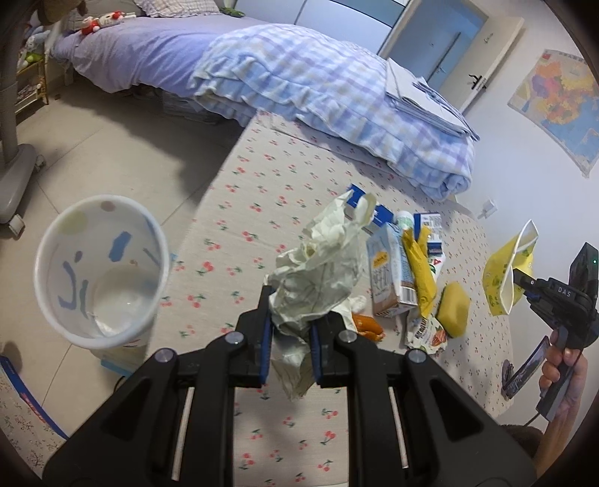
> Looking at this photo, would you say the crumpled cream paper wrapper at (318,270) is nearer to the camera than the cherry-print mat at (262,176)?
Yes
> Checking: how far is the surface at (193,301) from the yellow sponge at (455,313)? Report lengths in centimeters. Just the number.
36.9
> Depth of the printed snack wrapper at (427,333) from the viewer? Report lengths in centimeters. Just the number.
26.0
